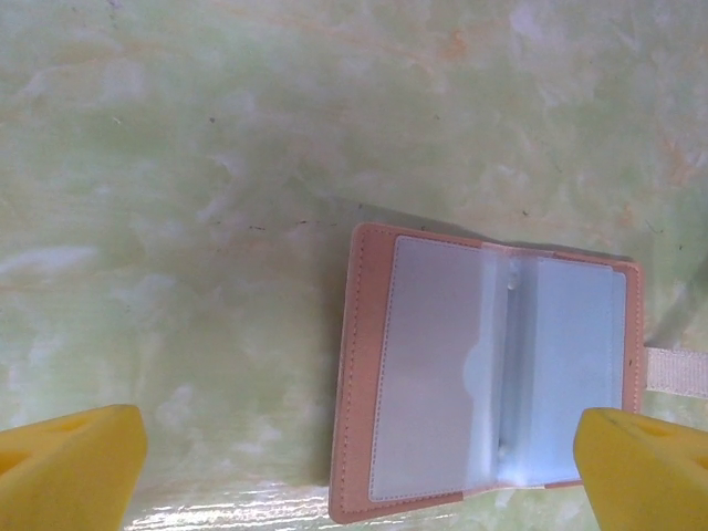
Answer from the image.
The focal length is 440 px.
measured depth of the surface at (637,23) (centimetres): 23
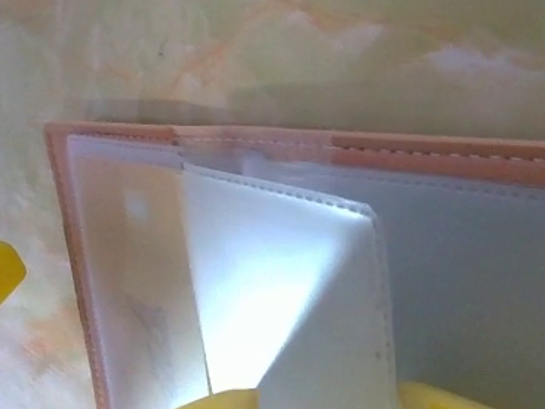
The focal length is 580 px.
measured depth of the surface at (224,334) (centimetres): 13
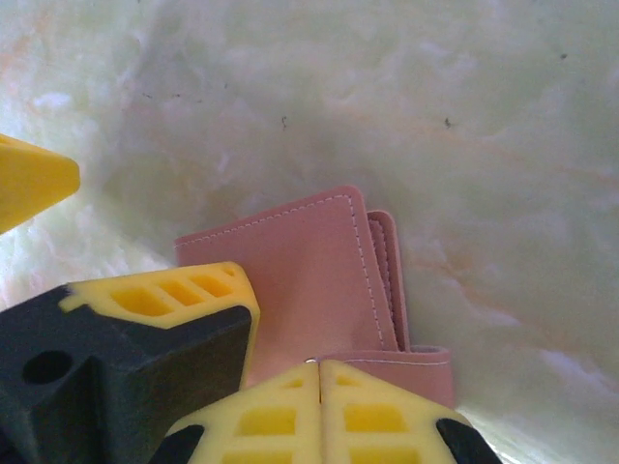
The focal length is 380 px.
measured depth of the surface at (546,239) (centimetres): 10
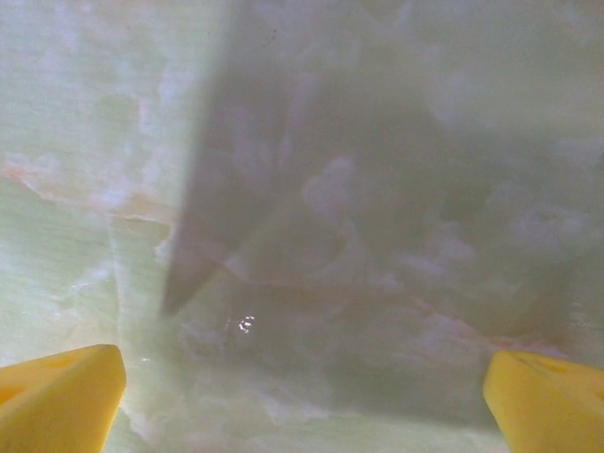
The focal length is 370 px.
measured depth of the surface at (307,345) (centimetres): 10
